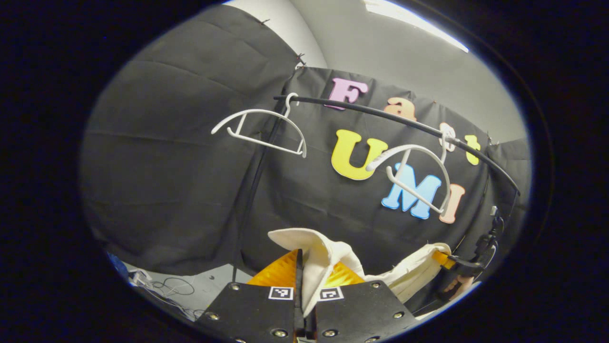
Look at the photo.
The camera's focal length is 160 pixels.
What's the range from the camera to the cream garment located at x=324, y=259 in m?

0.101

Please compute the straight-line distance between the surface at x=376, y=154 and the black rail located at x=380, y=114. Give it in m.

0.543

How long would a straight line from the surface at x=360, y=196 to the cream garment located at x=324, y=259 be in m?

0.784

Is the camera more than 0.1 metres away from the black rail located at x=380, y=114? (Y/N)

Y

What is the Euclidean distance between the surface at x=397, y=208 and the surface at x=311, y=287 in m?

0.878

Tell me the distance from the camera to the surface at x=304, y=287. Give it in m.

0.075

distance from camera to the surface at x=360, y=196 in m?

0.817

